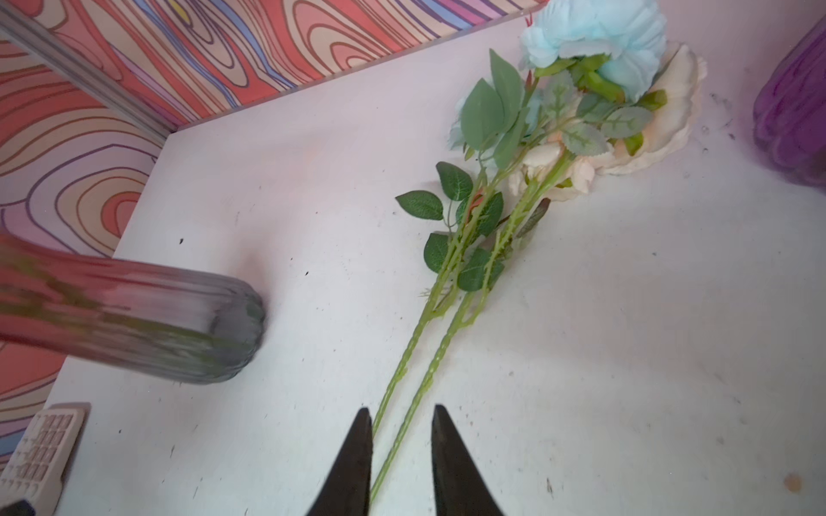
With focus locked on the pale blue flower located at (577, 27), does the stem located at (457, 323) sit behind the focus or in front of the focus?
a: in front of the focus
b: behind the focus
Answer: b: behind the focus
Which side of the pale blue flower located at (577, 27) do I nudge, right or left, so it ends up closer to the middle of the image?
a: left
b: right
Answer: b: right
